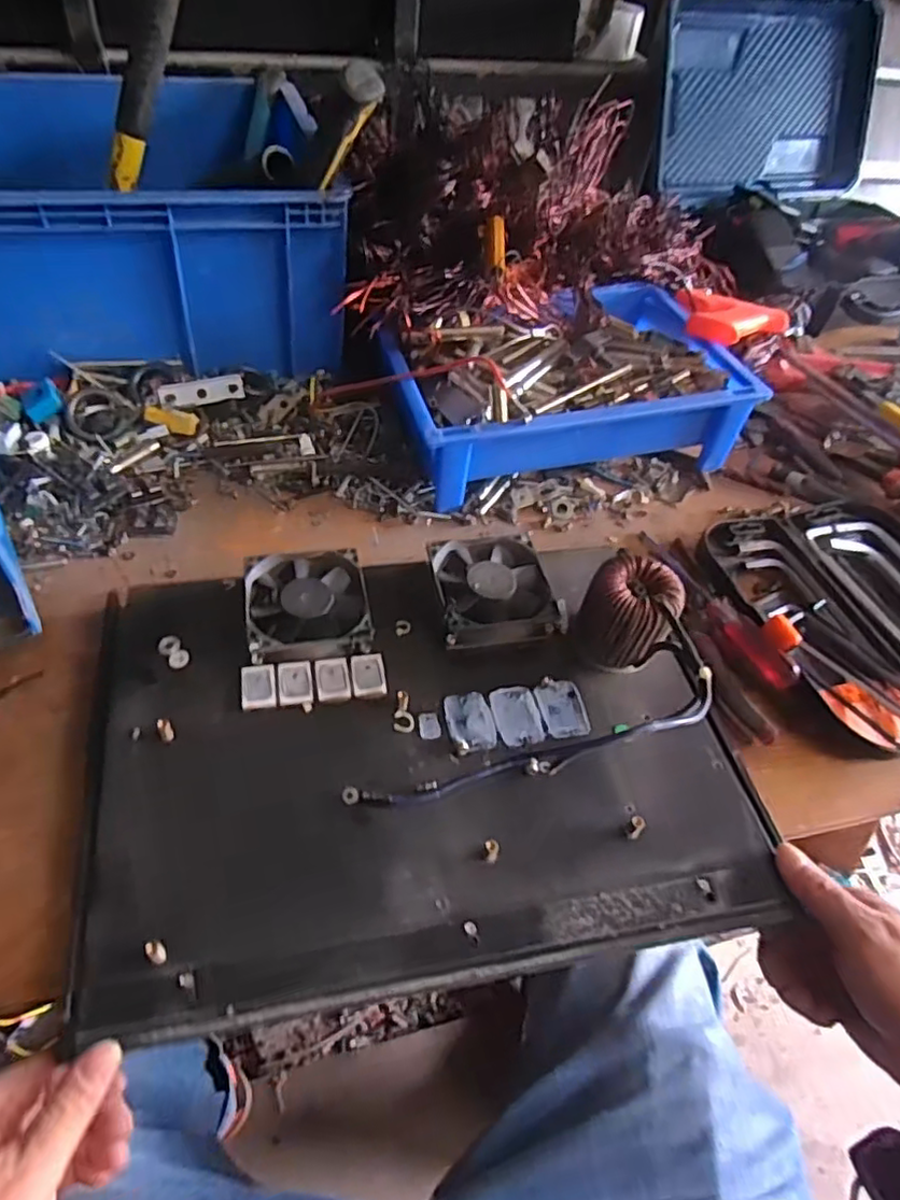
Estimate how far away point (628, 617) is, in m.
0.427
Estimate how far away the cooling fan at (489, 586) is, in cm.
48.7
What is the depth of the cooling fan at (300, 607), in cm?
46.3
